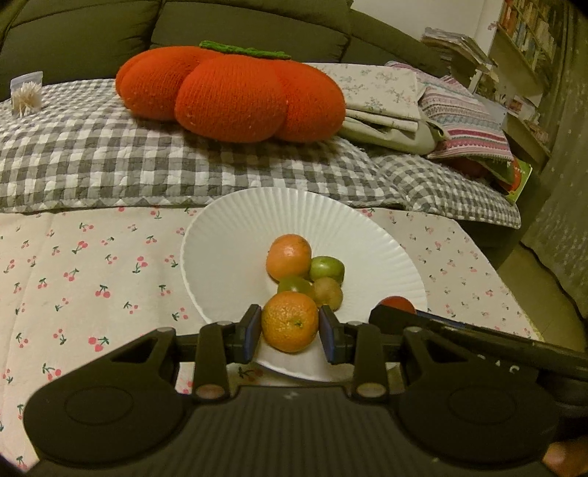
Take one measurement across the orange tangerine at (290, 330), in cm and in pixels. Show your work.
Actual size ≈ 3.7 cm
Edge pixels: (288, 290), (292, 353)
Size in pixels = √((292 - 288)² + (353 - 290)²) = 63 px
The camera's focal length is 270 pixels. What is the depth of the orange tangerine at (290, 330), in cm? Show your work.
Distance = focal length × actual size / size in pixels = 270 × 3.7 / 63 = 15.9 cm
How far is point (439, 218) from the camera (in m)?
0.407
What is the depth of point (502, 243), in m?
0.703
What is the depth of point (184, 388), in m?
0.146
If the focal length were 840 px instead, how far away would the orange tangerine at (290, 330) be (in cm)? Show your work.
Distance = focal length × actual size / size in pixels = 840 × 3.7 / 63 = 49.3 cm
